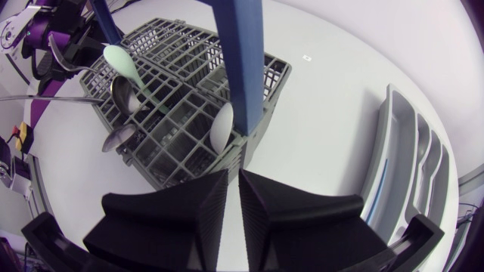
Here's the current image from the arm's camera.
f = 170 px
1. How far is the steel spoon at column 221, row 125 from me, looking through this camera, in cm?
9.5
2. gripper aperture needed for the steel spoon at column 221, row 125, in cm?
1.2
3. I'm curious how long the steel spoon at column 221, row 125 is. (Unit: cm)
2.8
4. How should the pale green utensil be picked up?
Grip its handle and lift gently
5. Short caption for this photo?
Robot gripper above a tabletop with spoons
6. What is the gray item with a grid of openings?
A utensil basket
